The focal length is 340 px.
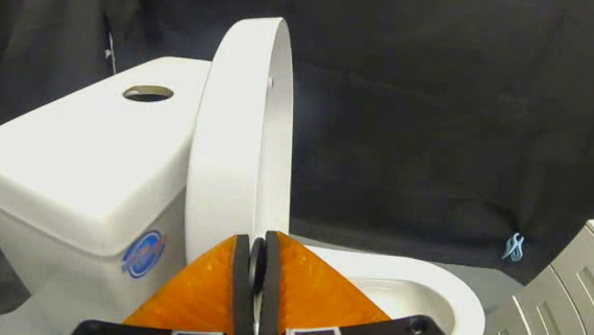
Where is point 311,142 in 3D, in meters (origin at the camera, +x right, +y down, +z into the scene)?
(0.045, -0.089, 1.083)

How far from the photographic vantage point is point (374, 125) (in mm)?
1031

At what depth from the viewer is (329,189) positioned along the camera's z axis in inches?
46.18

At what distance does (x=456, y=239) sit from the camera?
124.9 cm

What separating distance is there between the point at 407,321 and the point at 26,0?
1072mm

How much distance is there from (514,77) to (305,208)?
88.1cm

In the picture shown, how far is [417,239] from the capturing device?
125.5 centimetres

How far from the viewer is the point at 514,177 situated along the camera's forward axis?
3.611 ft

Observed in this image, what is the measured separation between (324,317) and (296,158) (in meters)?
1.028

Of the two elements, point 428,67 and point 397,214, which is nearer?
point 428,67

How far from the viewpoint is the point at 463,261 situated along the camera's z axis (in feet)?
4.002

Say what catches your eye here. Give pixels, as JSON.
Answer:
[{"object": "tank", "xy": [80, 163]}, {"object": "round flush button", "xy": [148, 93]}, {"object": "white toilet lid", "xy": [237, 132]}]

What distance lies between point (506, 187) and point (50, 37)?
1645 millimetres

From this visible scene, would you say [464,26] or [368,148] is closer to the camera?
[464,26]

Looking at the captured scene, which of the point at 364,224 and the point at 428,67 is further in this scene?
the point at 364,224

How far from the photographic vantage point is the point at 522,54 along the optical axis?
87.5 cm

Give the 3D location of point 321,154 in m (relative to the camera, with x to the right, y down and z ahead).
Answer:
(0.080, -0.044, 1.103)

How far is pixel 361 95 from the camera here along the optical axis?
3.222 feet
